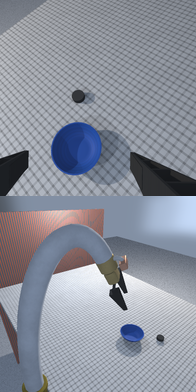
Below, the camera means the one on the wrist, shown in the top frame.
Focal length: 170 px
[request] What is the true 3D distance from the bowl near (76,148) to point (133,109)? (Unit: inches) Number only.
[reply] 7.1
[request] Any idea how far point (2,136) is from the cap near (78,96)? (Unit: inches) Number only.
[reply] 9.5
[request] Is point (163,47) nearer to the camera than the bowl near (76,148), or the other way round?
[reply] bowl near (76,148)
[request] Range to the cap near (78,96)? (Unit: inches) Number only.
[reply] 18.7
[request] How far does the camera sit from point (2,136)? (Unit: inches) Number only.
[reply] 18.3
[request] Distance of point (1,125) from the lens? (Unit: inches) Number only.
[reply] 19.0
